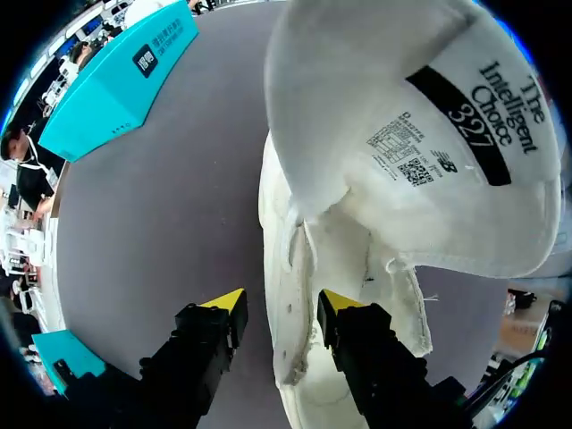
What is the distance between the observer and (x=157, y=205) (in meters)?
0.182

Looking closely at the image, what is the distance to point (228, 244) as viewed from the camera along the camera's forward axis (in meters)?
0.171

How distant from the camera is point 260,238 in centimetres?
17.1

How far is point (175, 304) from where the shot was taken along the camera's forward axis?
0.527 feet

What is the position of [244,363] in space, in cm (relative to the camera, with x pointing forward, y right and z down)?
(14.8, -4.0, 14.6)

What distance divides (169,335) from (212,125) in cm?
25.2

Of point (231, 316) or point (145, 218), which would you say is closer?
point (231, 316)

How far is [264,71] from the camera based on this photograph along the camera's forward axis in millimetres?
216

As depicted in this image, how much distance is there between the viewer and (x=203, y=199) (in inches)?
7.09

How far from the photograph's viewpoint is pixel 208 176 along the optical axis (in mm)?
185

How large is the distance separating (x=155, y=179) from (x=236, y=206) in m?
0.118

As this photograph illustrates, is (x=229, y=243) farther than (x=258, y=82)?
No

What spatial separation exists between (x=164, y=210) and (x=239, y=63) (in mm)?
256

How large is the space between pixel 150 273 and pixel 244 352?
133 mm

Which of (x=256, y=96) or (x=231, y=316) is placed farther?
(x=256, y=96)

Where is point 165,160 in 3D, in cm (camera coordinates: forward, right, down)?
(19.2, -14.6, -7.2)

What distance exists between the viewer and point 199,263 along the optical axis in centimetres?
16.8
